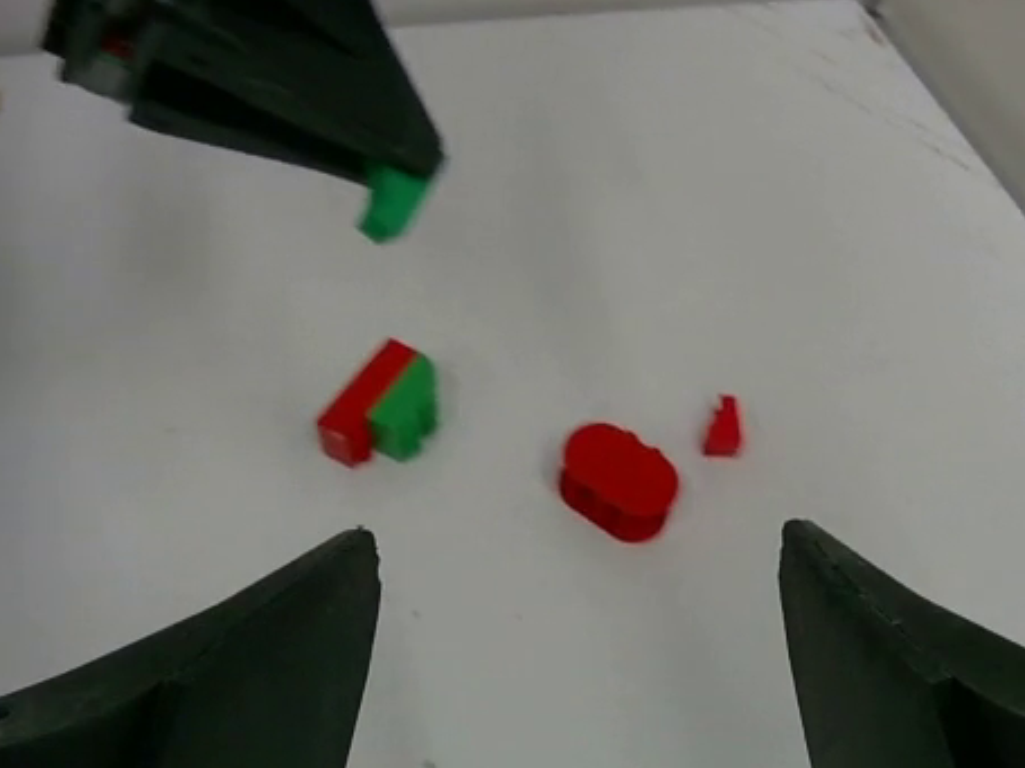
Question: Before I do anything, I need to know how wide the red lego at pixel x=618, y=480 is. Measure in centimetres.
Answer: 6.0 cm.

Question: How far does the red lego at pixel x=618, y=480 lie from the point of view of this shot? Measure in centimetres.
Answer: 43.9 cm.

